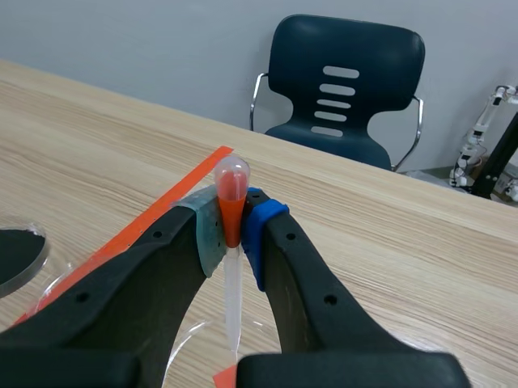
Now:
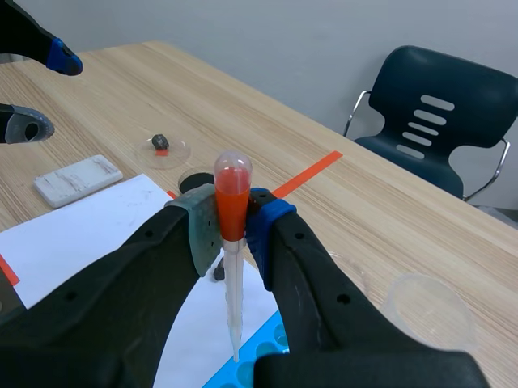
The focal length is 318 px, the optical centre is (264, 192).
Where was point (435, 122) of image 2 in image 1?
[344, 94]
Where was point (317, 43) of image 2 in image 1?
[194, 29]
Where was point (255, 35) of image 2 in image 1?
[117, 32]
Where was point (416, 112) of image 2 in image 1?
[322, 87]
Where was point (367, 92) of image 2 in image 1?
[264, 75]
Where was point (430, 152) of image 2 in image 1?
[348, 127]
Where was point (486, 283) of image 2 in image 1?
[464, 286]
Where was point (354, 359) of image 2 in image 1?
on the gripper
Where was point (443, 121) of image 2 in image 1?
[352, 91]
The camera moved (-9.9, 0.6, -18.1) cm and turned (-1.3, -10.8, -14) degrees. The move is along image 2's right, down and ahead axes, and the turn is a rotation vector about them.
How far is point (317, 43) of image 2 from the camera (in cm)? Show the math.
Same point in image 1: (194, 29)
Lens distortion: small
Corrected for the turn = (194, 29) rotated by (1.3, 10.8, 14) degrees = (296, 17)
Disparity in y = 17 − 43 = -26 px
Pixels from centre = 17 − 192 = -175 px
Depth = (focal length × move down − pixels from centre × move ahead) / disparity = (318 × 0.6 − (-175) × (-18.1)) / (-26) = (190.8 − 3167.5) / (-26) = -2976.7 / (-26) = 114.5 cm
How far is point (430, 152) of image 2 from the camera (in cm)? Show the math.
Same point in image 1: (348, 127)
Lens distortion: small
Corrected for the turn = (348, 127) rotated by (1.3, 10.8, 14) degrees = (432, 146)
Disparity in y = 146 − 152 = -6 px, too small to triangulate
Estimated depth ≈ 122.4 cm
